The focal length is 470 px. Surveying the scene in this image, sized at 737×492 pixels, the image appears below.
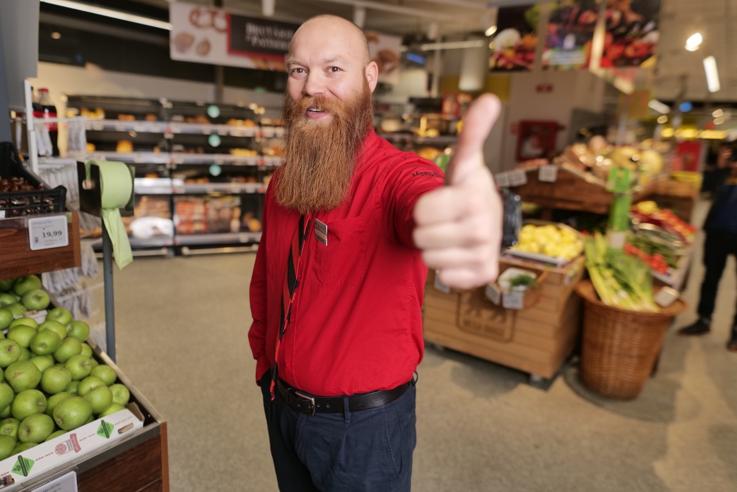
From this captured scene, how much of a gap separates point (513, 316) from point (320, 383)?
2.44 meters

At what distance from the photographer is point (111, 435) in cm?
134

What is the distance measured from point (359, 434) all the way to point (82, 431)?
0.78 m

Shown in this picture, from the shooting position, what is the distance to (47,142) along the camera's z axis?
7.73ft

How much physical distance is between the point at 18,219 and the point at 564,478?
8.75 feet

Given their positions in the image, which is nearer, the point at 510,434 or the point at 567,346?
the point at 510,434

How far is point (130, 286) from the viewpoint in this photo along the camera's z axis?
4.93 m

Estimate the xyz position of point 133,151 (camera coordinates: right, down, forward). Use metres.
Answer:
(-3.06, -1.23, 6.18)

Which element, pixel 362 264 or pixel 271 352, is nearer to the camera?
pixel 362 264

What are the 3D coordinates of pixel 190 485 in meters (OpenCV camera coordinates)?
(-0.87, 1.16, 2.30)

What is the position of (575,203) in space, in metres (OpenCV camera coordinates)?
(1.69, -0.34, 3.88)

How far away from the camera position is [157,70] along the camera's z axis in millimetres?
7816

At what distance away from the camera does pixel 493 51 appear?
5094 millimetres

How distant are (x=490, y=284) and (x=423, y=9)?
23.3 feet

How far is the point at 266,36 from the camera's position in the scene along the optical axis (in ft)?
21.7

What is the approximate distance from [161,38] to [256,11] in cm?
177

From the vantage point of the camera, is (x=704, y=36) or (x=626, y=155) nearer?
(x=626, y=155)

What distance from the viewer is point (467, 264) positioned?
0.58 metres

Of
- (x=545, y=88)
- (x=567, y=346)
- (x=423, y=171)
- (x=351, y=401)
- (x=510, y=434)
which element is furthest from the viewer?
(x=545, y=88)

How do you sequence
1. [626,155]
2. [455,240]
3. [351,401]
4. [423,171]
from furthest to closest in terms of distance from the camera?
[626,155]
[351,401]
[423,171]
[455,240]

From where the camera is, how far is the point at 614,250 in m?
3.49

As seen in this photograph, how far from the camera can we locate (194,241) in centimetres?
639

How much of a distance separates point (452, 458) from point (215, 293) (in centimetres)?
316
